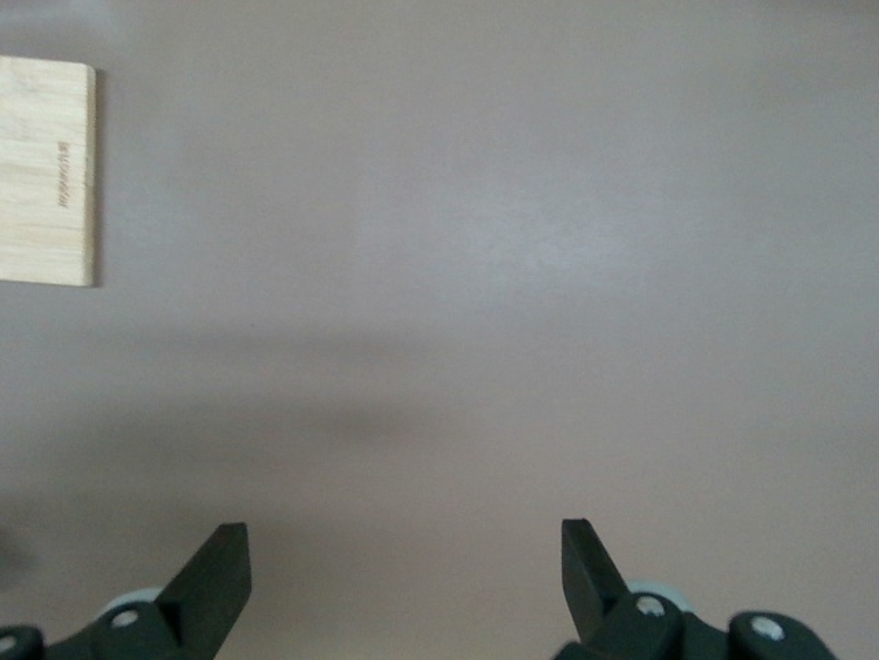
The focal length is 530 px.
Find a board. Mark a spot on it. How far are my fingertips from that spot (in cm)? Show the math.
Where the fingertips would meet: pixel (407, 526), depth: about 16.4 cm
Board: pixel (47, 96), depth: about 57.0 cm
Ahead = object depth - fingertip depth = 57.0 - 16.4 = 40.6 cm
Right of the fingertips: about -41.7 cm
Down from the fingertips: about -31.4 cm
Straight-line distance = sqrt(ahead^2 + right^2 + down^2) = sqrt(40.6^2 + (-41.7)^2 + (-31.4)^2) = 66.1 cm
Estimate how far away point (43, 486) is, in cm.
62.7
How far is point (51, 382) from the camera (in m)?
0.615
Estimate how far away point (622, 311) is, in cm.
59.9
